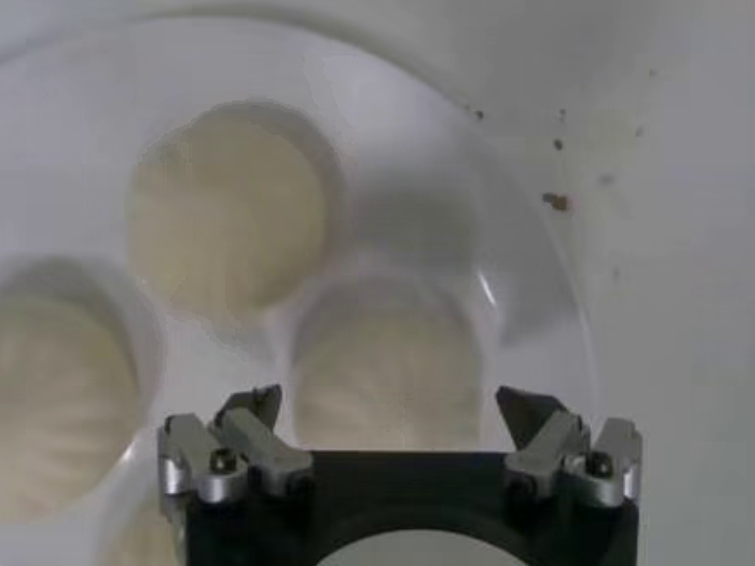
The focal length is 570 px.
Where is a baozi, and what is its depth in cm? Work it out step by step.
Position in the image: (385, 376)
Opposite edges: (296, 379), (478, 379)
Span in the image = 478 - 296 = 182 px
Physical span ≈ 8.3 cm
Distance = focal length · physical span / span in the image = 570 · 8.3 / 182 = 26.0 cm
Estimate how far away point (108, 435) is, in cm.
21.4
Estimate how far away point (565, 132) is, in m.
0.29
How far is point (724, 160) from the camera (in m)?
0.30
